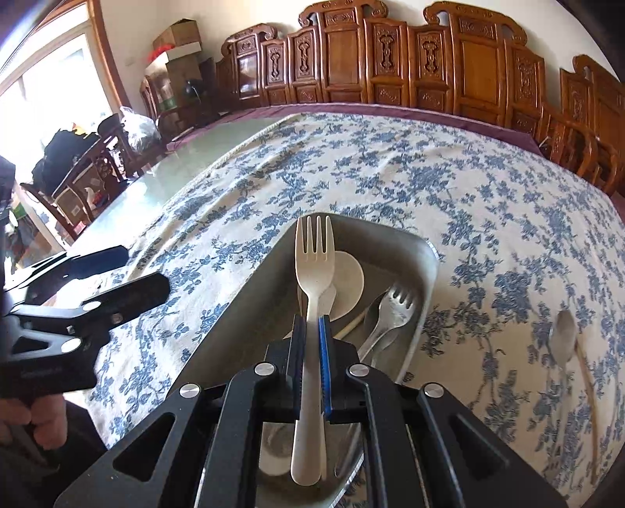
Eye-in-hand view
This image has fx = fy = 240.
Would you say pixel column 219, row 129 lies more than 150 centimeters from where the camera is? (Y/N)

N.

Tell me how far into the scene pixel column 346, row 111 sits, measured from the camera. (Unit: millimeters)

Roughly 926 millimeters.

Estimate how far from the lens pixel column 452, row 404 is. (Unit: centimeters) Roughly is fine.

About 6 centimeters from the camera.

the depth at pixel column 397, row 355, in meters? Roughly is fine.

Around 0.17 meters.

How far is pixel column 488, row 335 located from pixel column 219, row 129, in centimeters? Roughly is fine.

Around 91 centimeters.

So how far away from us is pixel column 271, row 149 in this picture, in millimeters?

463 millimeters from the camera.

